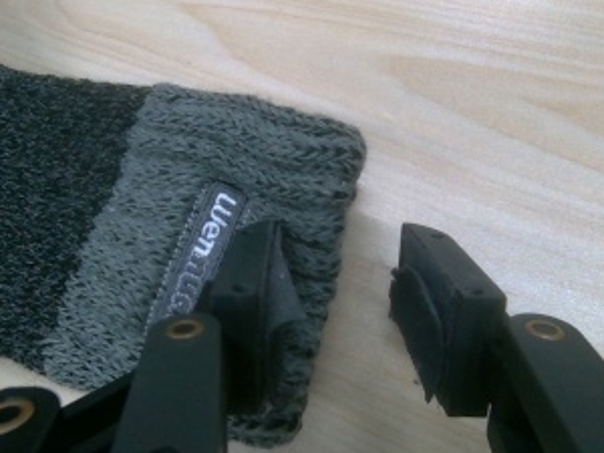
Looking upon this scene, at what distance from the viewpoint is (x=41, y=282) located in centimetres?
11.1

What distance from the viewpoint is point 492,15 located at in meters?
0.14

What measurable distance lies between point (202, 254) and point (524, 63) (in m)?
0.11

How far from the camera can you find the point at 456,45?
13.9 cm

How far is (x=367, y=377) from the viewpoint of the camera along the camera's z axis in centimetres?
11.9

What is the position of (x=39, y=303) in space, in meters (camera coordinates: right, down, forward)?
(-0.066, 0.019, 0.109)

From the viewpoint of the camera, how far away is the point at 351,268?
128mm

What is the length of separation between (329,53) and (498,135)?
62 mm

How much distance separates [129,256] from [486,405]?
8.3cm

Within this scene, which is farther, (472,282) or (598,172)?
(598,172)

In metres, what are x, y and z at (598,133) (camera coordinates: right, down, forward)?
(0.083, -0.026, 0.122)

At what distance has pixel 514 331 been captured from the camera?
2.67 inches

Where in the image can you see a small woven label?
(196, 252)

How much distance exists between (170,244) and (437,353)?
6.4 centimetres

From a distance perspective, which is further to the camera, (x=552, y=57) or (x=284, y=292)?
(x=552, y=57)

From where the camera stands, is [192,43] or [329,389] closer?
[329,389]

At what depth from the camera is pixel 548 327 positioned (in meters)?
0.07

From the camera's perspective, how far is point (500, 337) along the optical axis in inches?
2.75
